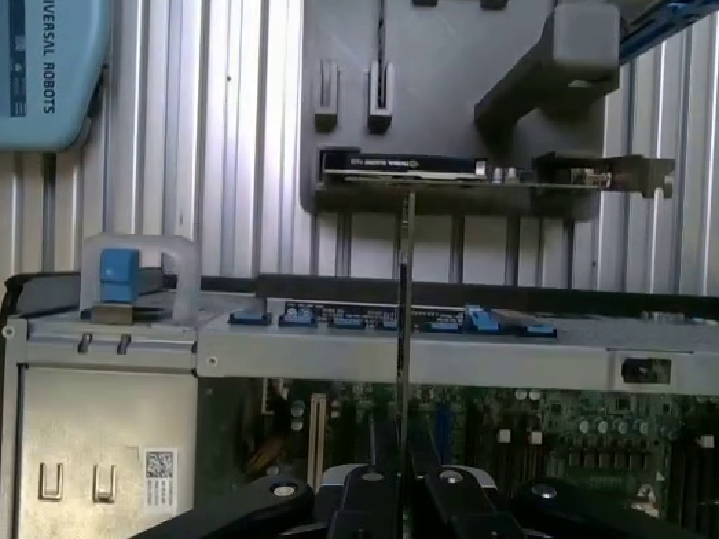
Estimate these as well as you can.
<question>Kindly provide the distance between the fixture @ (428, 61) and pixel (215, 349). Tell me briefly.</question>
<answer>Roughly 259 mm.</answer>
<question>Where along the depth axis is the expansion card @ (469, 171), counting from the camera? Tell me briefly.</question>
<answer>297 mm, roughly.</answer>
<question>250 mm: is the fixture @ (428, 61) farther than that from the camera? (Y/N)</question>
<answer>Y.</answer>
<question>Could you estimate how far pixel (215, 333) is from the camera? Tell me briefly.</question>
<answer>Approximately 201 mm.</answer>
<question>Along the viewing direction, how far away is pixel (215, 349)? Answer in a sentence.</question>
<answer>It's roughly 201 mm from the lens.</answer>
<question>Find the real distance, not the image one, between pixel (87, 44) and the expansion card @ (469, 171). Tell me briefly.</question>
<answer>Around 241 mm, point to point.</answer>
